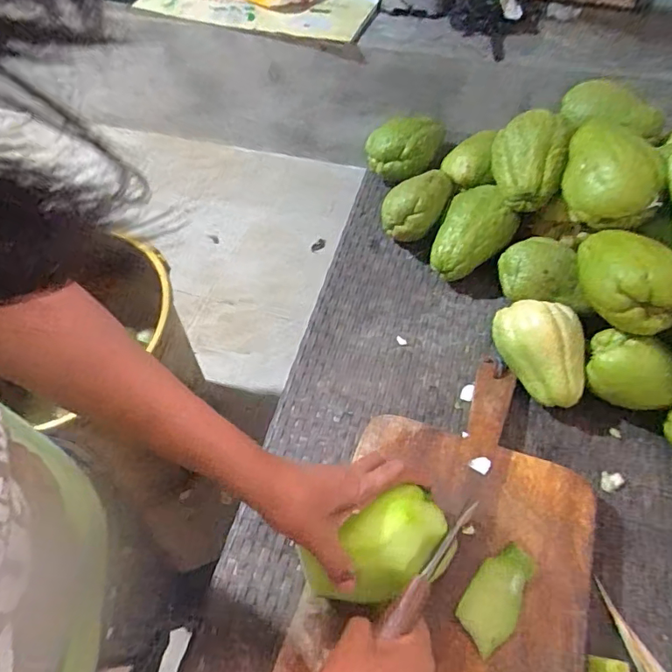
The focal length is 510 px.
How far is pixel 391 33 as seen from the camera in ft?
5.142

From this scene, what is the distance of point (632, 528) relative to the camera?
500 mm

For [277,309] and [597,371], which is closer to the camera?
[597,371]

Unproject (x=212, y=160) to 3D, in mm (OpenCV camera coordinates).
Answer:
(-463, -656, 1916)

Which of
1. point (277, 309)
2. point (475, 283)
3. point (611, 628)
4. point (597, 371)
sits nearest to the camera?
point (611, 628)

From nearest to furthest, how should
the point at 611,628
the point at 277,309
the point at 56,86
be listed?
the point at 611,628 → the point at 277,309 → the point at 56,86

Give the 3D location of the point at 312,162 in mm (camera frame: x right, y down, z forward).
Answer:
(-85, -639, 1886)

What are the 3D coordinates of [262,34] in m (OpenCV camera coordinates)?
(-0.226, -0.934, 1.589)

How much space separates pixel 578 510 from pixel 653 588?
0.303 ft

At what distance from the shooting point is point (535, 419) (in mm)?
567

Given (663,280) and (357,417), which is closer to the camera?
(663,280)

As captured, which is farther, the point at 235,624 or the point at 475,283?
the point at 475,283

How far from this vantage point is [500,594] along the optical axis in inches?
17.12

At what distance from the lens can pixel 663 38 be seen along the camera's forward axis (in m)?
1.370

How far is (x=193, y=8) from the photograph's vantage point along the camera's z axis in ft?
5.443

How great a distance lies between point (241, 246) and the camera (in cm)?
170.0

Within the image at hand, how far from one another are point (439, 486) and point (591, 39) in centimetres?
142.7

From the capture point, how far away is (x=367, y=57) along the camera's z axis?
1546 mm

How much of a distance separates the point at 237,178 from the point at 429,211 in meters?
1.357

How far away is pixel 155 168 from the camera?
1921 mm

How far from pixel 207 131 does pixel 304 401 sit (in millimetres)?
1652

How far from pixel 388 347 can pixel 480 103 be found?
1.198m

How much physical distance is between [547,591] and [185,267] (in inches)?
56.04
